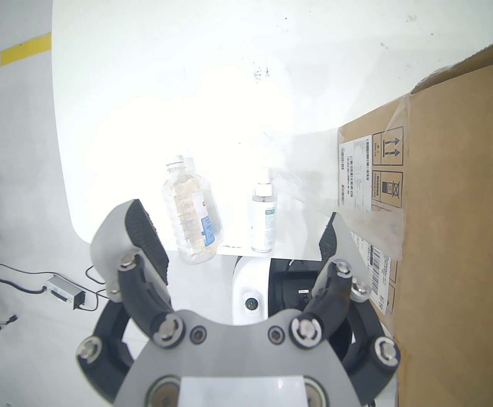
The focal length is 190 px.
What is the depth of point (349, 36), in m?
0.260
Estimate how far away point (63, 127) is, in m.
0.359
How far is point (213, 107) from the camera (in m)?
0.309
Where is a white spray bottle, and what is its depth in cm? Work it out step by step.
Location: (263, 220)
Endpoints: (260, 252), (265, 169)
Apparent size = √((265 − 260)² + (252 − 169)²) = 83 px
True size ≈ 14.1 cm
Depth = focal length × true size ÷ apparent size = 190 × 14.1 ÷ 83 = 32.3 cm
